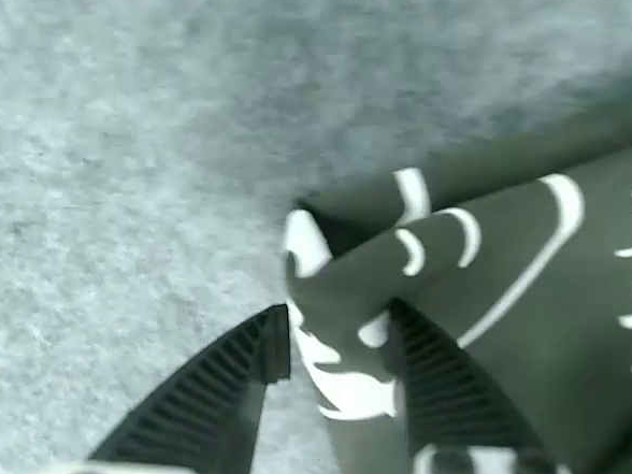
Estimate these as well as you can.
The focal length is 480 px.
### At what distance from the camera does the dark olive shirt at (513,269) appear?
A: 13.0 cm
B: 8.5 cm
A

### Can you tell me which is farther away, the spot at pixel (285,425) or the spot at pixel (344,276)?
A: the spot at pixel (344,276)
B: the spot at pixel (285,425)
B

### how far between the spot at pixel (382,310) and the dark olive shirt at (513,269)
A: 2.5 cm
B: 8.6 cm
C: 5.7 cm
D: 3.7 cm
D

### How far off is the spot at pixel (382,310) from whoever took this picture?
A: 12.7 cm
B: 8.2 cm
A

